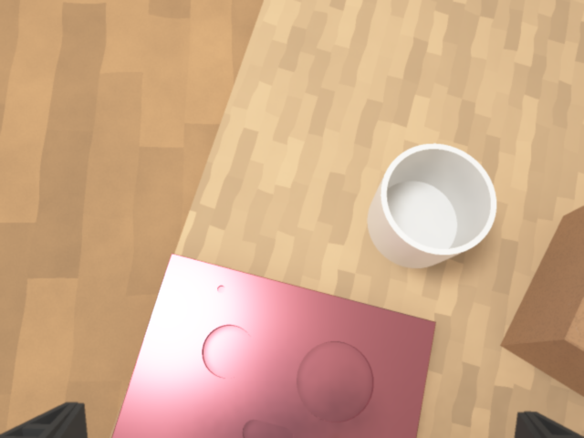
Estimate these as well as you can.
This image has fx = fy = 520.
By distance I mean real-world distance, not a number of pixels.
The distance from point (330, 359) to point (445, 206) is 10.8 cm.
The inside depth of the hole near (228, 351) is 0.7 cm.
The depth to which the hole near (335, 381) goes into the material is 0.4 cm.
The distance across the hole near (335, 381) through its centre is 3.9 cm.
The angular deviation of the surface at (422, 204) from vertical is 90°.
